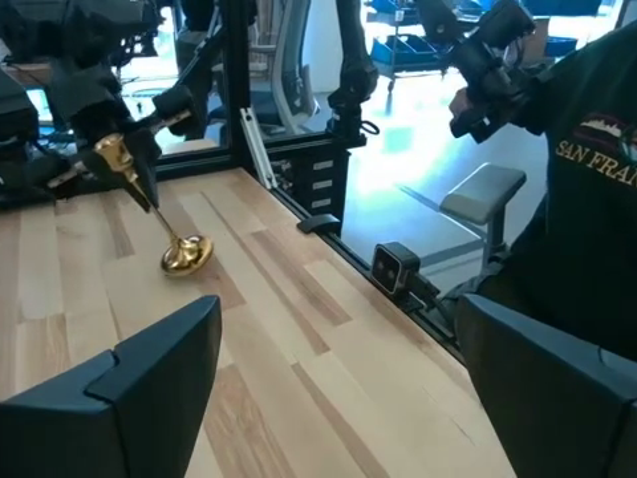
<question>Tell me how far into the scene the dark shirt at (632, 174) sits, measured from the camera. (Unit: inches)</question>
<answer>About 19.3 in.</answer>
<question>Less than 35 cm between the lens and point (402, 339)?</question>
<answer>No.</answer>
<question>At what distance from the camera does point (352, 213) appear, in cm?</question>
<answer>Roughly 255.6 cm from the viewpoint.</answer>
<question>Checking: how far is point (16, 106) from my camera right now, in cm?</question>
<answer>I'd estimate 58.2 cm.</answer>
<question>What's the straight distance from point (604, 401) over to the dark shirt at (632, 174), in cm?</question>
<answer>Around 53.5 cm, point to point.</answer>
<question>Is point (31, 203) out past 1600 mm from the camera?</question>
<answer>No.</answer>
